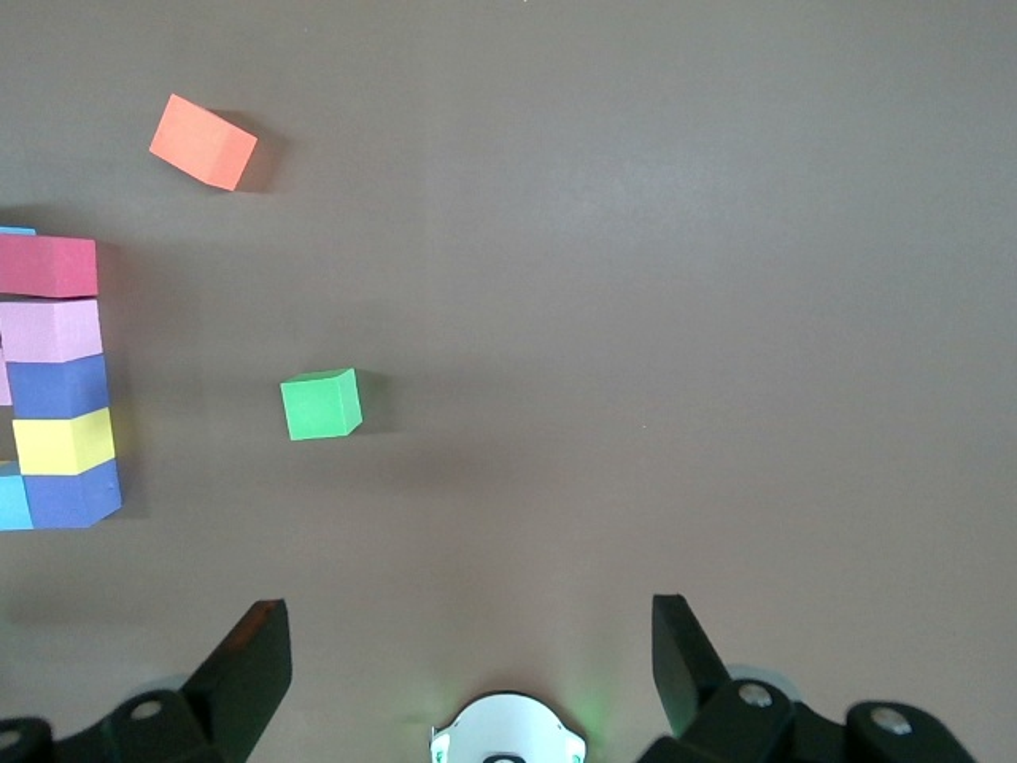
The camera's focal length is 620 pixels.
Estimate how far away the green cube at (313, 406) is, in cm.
62.0
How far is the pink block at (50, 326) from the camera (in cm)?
62.0
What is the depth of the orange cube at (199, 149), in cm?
59.0
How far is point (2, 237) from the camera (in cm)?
58.7
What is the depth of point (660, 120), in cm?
61.6
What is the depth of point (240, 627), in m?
0.135
